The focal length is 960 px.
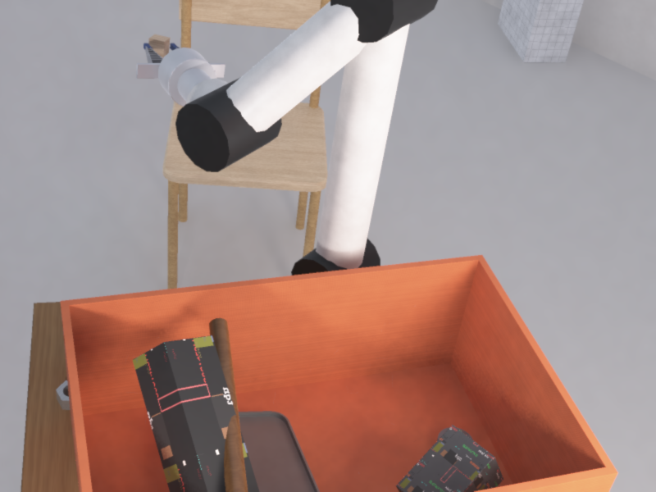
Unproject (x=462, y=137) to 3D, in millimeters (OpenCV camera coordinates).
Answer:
(518, -417, 3690)

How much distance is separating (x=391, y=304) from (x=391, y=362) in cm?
12.8

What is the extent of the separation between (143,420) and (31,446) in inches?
6.17

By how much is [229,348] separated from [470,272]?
1.282 ft

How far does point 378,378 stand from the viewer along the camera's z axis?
1.50m

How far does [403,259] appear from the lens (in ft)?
10.09

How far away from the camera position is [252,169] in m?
2.57

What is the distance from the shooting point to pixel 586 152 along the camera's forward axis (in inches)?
145.69

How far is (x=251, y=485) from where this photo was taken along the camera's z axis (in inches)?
44.78

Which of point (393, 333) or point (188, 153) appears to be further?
point (393, 333)

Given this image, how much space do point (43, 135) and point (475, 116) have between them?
164.8 cm

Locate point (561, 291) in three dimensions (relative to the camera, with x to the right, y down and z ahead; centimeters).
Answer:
(73.7, 14.4, 303.9)

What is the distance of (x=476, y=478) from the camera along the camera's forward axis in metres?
1.22

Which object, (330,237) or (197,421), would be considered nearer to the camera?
(197,421)

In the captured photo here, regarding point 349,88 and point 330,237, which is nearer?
point 349,88

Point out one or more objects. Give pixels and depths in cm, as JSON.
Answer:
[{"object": "cube", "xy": [160, 44], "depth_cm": 147.8}]

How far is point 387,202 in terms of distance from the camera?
130.12 inches

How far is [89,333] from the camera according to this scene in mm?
1278
